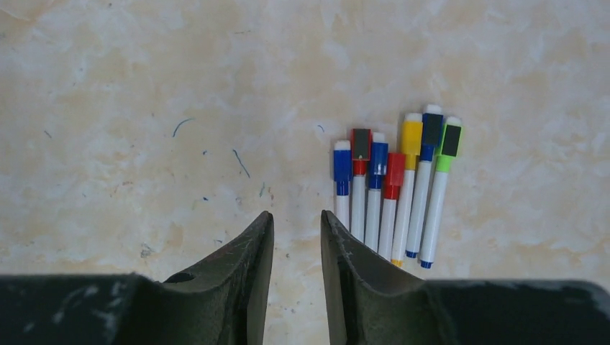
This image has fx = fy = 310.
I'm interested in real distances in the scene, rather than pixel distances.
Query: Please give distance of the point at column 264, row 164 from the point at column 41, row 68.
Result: Approximately 18.9 cm
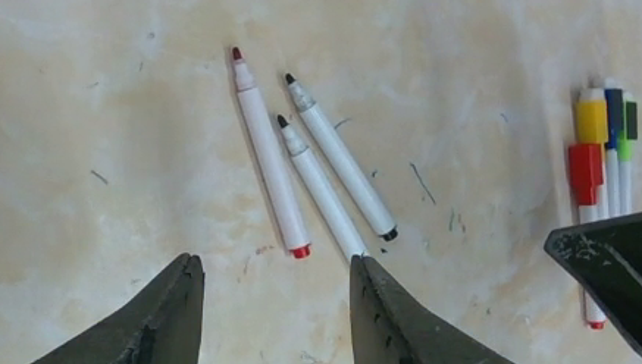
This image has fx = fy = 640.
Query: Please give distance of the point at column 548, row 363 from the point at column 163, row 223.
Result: Approximately 23.4 cm
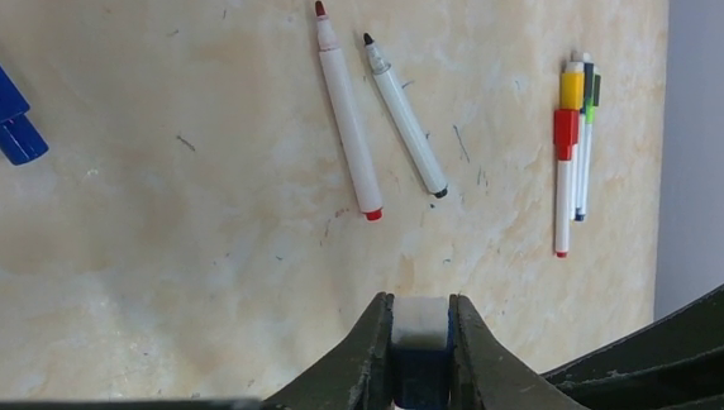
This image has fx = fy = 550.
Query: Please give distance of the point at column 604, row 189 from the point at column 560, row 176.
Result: Approximately 10.1 cm
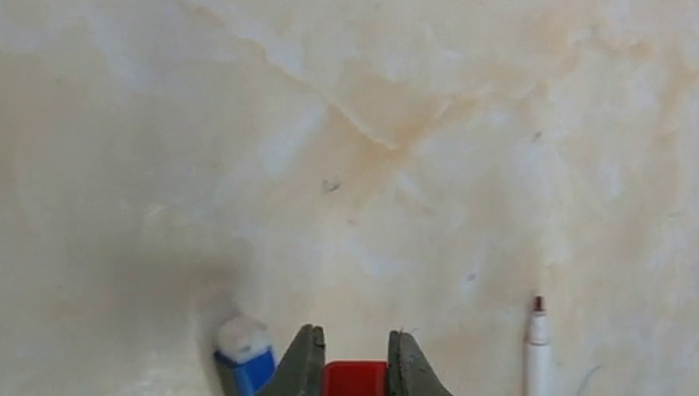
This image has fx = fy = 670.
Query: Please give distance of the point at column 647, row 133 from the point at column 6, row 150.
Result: Approximately 23.5 cm
